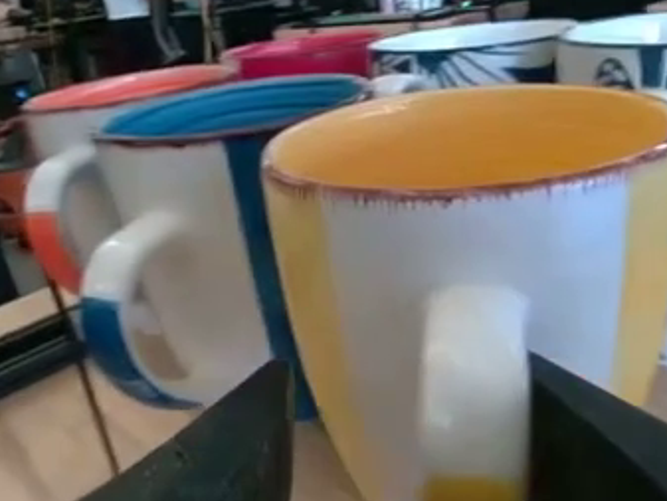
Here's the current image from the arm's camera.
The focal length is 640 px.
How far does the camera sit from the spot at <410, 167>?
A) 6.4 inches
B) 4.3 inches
A)
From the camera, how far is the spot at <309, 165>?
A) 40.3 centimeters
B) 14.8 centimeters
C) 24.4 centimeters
B)
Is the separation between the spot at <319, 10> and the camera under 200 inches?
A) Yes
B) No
A)
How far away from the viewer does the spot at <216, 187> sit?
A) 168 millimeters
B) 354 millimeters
A)
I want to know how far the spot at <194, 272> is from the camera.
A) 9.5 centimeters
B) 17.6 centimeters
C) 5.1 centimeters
B)
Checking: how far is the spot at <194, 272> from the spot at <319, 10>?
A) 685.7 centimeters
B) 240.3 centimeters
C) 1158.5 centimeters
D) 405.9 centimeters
D)
